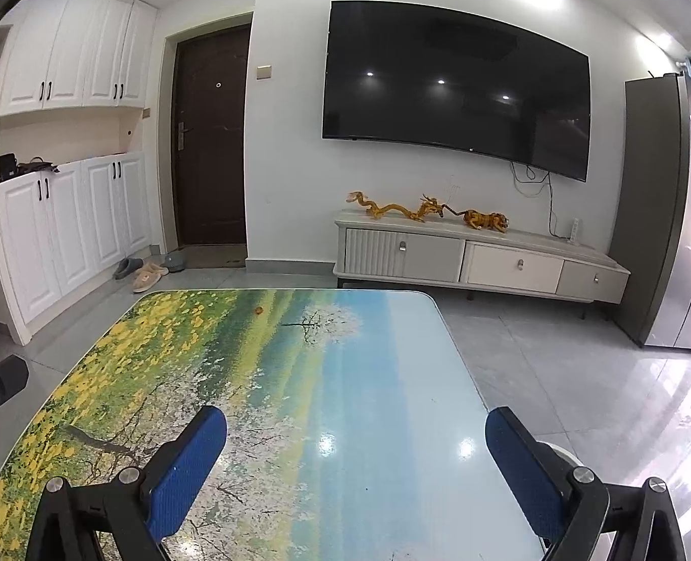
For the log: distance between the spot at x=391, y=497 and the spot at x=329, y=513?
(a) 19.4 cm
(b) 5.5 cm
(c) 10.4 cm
(b)
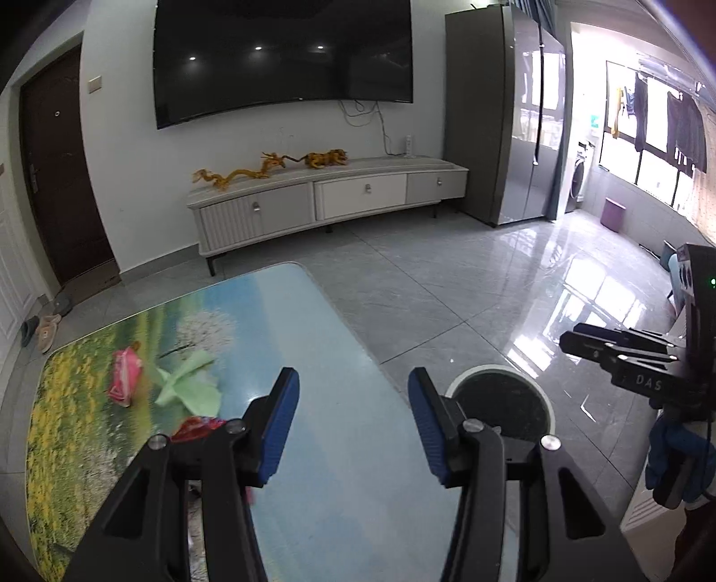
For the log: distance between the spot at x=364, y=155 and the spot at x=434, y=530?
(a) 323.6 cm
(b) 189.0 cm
(b)
